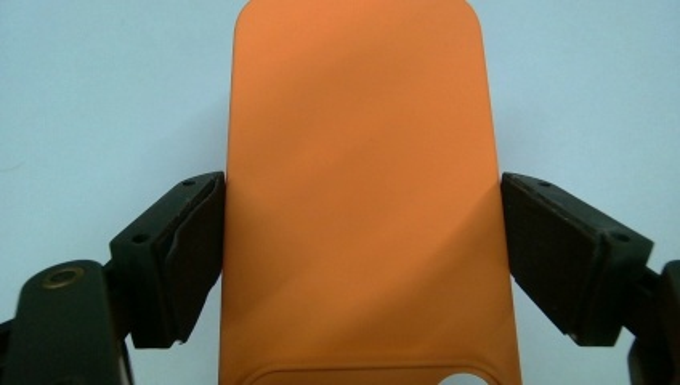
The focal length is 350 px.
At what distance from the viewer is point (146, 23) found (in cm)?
20.5

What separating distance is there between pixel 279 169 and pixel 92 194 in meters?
0.153

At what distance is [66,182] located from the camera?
18.6 centimetres

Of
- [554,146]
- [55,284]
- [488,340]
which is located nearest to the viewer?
[55,284]

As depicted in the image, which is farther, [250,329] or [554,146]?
[554,146]

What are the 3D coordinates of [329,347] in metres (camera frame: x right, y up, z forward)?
(-0.002, -0.035, 0.077)

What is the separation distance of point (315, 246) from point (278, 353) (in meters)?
0.025

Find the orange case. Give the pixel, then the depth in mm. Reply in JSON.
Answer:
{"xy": [361, 161], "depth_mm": 86}

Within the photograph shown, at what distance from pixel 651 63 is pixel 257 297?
0.798 feet

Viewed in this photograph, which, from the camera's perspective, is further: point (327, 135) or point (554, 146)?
point (554, 146)

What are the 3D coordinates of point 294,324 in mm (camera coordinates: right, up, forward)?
(-10, -30, 78)

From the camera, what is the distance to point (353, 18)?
93 mm

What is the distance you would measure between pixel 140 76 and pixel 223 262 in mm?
165

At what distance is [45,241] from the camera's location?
179 millimetres

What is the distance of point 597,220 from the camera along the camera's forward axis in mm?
68

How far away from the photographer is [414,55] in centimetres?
9.2

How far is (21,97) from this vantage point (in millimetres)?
196

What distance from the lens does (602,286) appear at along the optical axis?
0.064m
